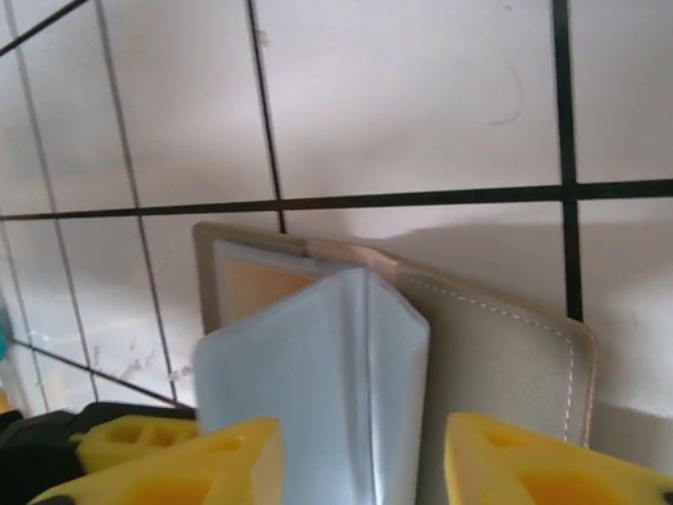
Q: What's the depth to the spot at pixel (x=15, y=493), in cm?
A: Maybe 15.0 cm.
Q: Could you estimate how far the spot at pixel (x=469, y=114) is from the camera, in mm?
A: It's about 131 mm away.
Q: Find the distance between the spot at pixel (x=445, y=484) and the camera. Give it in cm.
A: Approximately 16.0 cm.
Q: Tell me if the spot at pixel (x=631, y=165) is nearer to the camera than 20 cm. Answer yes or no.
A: Yes
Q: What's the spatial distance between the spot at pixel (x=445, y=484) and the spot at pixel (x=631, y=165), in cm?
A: Around 10.8 cm, point to point.
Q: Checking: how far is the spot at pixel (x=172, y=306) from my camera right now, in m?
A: 0.250 m, roughly.
